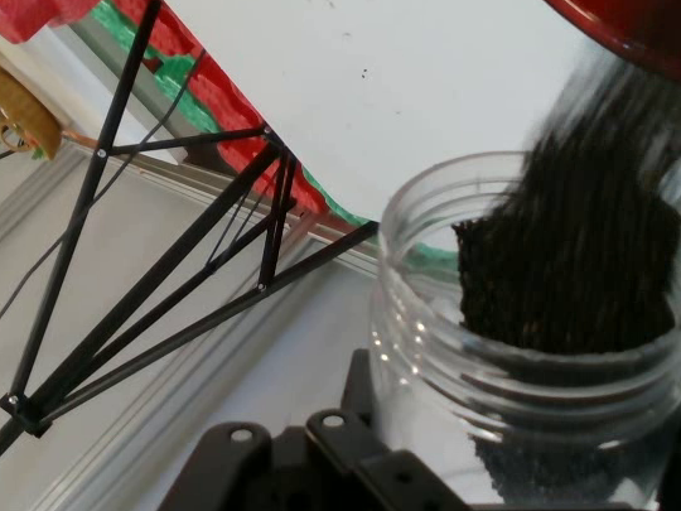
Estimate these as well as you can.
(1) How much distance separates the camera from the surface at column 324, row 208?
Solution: I'd estimate 112.3 cm.
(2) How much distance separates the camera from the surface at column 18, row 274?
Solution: I'd estimate 225.6 cm.
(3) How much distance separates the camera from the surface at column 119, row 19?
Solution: I'd estimate 107.6 cm.
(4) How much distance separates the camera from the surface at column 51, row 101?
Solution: I'd estimate 184.3 cm.
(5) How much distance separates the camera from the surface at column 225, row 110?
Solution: I'd estimate 104.0 cm.
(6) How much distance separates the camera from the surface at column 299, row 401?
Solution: I'd estimate 100.9 cm.
